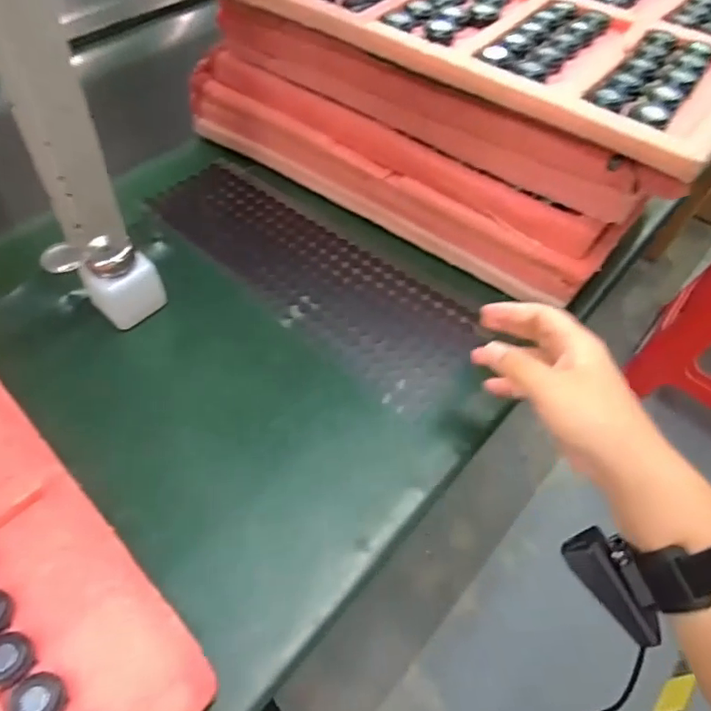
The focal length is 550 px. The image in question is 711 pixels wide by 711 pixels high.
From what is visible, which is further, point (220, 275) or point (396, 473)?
point (220, 275)

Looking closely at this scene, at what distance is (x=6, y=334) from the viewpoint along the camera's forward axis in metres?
0.48

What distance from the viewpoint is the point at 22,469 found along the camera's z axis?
0.40m

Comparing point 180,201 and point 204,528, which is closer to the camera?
point 204,528

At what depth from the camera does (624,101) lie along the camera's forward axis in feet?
1.39

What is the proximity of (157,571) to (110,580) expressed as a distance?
0.03m

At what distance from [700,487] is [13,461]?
45.9 centimetres

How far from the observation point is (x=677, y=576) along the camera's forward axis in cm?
31.2

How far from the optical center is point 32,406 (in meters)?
0.44

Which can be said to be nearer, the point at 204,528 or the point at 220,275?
the point at 204,528

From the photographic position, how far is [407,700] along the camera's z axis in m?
1.00

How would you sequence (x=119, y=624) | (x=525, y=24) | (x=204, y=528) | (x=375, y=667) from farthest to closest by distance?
(x=375, y=667) > (x=525, y=24) > (x=204, y=528) > (x=119, y=624)

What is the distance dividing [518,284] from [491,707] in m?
0.86

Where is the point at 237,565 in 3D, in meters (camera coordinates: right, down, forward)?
(-0.088, 0.155, 0.408)

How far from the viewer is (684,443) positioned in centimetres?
144.3

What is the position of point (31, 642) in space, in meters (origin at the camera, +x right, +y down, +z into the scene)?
(-0.200, 0.177, 0.337)

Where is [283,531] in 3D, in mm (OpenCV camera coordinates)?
(-56, 136, 426)

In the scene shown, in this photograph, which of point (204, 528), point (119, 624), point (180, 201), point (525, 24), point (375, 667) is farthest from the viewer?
point (375, 667)

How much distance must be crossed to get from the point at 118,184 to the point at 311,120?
0.732 ft

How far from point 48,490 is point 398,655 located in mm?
874

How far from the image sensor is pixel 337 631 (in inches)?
41.91

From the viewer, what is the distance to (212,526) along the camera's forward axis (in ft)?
1.37

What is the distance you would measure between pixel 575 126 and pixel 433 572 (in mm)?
910
